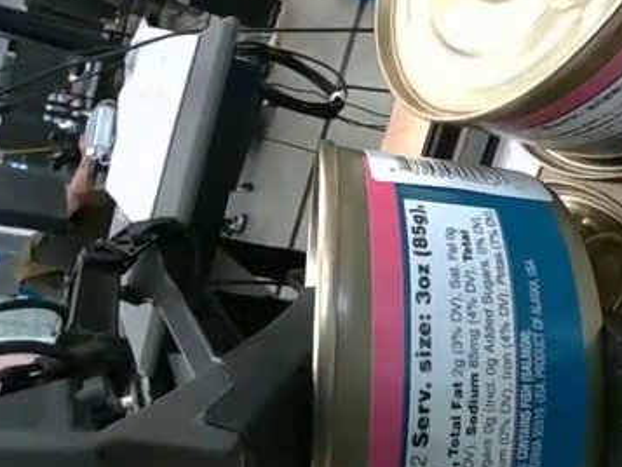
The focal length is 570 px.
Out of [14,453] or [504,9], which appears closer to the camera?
[14,453]

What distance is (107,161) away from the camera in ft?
3.548

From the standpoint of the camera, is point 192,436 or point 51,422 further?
point 51,422

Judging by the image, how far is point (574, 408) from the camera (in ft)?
0.257

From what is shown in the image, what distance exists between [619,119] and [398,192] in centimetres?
5.2

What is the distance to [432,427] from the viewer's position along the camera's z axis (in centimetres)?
7.6

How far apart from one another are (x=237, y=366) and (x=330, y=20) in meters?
2.922

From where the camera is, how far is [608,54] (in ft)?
0.287

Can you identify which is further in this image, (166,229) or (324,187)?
(166,229)

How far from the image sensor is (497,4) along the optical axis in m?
0.107

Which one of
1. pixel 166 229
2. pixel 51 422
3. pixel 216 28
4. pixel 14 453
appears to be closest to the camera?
pixel 14 453

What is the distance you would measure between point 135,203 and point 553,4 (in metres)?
0.827

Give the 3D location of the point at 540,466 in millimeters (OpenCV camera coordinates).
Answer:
(33, 34, 79)

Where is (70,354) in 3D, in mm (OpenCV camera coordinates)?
(-145, 74, 371)

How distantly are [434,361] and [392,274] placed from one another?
13mm

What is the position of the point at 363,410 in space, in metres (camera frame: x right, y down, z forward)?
(0.007, 0.024, 0.076)

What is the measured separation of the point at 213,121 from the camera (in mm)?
711

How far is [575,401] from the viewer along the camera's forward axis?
0.078m

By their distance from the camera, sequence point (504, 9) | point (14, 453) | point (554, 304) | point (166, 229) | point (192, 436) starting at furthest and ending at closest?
point (166, 229) → point (504, 9) → point (554, 304) → point (192, 436) → point (14, 453)

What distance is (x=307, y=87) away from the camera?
132.9 cm

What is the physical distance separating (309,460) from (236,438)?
29 mm

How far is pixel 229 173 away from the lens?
2.419 ft

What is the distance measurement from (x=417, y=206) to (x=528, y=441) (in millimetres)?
38
